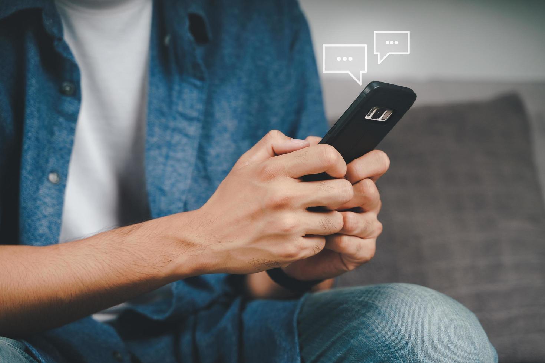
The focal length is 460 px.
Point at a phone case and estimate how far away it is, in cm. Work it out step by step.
Location: (362, 128)
Opposite edges: (306, 180), (407, 87)
Size in pixels = √((407 − 306)² + (180 − 87)²) = 137 px
Physical size ≈ 10.5 cm
Depth = focal length × physical size / size in pixels = 460 × 10.5 / 137 = 35.3 cm
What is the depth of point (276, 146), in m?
0.37
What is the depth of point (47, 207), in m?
0.48
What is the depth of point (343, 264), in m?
0.43
